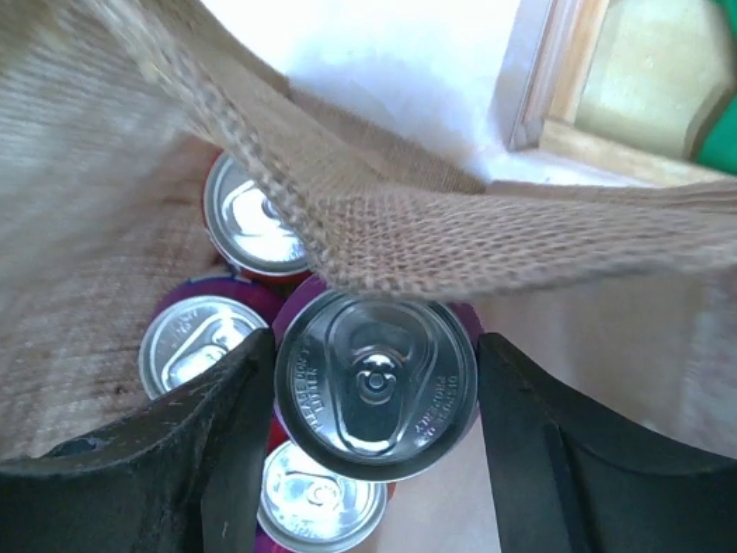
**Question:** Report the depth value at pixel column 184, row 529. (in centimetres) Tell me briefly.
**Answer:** Roughly 7.8 centimeters from the viewpoint.

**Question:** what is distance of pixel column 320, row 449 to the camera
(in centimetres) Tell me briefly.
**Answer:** I'd estimate 14.6 centimeters.

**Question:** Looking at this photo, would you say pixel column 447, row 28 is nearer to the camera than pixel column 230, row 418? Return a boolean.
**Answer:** False

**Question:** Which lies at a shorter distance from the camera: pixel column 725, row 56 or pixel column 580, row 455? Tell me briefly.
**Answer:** That would be pixel column 580, row 455.

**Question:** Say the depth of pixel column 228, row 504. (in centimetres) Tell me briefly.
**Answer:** About 9.8 centimeters.

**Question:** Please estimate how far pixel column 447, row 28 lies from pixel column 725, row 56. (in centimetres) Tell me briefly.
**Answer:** I get 17.0 centimeters.

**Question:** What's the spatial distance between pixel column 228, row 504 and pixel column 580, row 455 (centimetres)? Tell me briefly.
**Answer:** About 6.1 centimeters.

